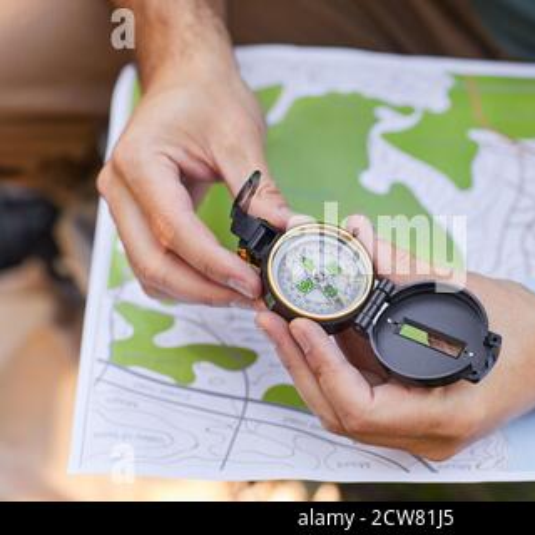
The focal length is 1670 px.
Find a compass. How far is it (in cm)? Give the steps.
Pixel: (365, 298)
Opposite edges: (231, 228), (492, 365)
Apparent span = √((492 − 231)² + (365 − 228)²) = 295 px
Actual span ≈ 13.1 cm
Depth = focal length × actual span ÷ apparent span = 1670 × 13.1 ÷ 295 = 74.2 cm
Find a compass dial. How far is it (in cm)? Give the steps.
Pixel: (320, 271)
Opposite edges: (271, 253), (368, 290)
Apparent span = √((368 − 271)² + (290 − 253)²) = 104 px
Actual span ≈ 4.6 cm
Depth = focal length × actual span ÷ apparent span = 1670 × 4.6 ÷ 104 = 73.9 cm
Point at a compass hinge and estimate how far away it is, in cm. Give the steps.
Pixel: (373, 305)
Opposite edges: (358, 331), (390, 281)
Apparent span = √((390 − 358)² + (331 − 281)²) = 59 px
Actual span ≈ 2.6 cm
Depth = focal length × actual span ÷ apparent span = 1670 × 2.6 ÷ 59 = 73.6 cm
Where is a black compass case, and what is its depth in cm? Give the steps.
Pixel: (428, 333)
Opposite edges: (361, 310), (497, 355)
Apparent span = √((497 − 361)² + (355 − 310)²) = 143 px
Actual span ≈ 6.3 cm
Depth = focal length × actual span ÷ apparent span = 1670 × 6.3 ÷ 143 = 73.6 cm
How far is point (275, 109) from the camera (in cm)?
90.0
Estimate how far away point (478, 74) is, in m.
0.932
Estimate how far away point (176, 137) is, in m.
0.807
